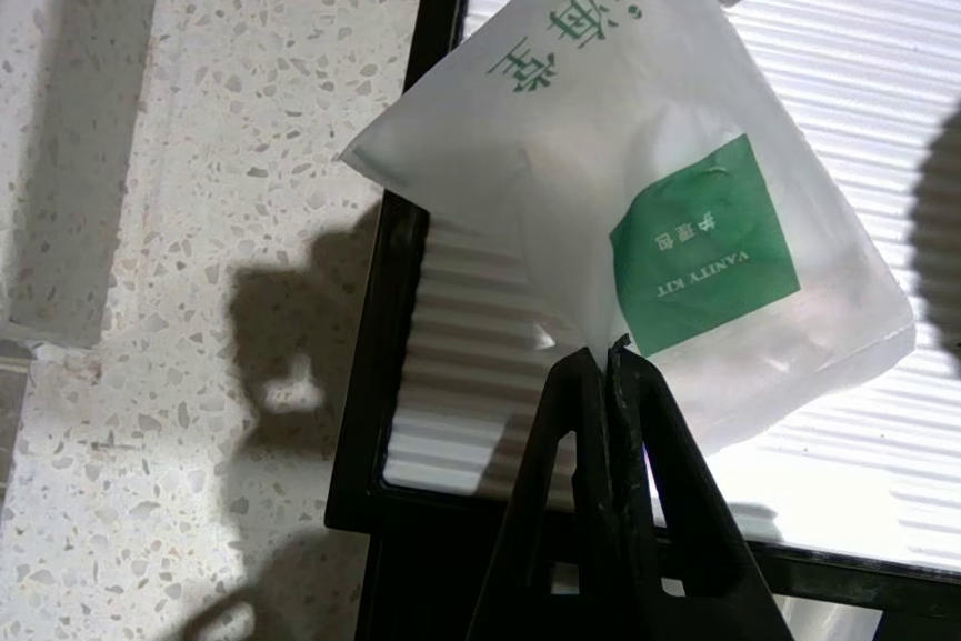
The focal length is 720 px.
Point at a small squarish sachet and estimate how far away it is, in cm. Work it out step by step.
Pixel: (698, 243)
Edge pixels: (571, 320), (765, 80)
Span in pixels = √((765 − 571)² + (320 − 80)²) = 309 px
Actual span ≈ 5.6 cm
Distance from the camera = focal length × actual span ÷ span in pixels = 720 × 5.6 ÷ 309 = 13.0 cm
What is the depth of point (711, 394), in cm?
13.9
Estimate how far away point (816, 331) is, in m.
0.137
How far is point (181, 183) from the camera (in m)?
0.201
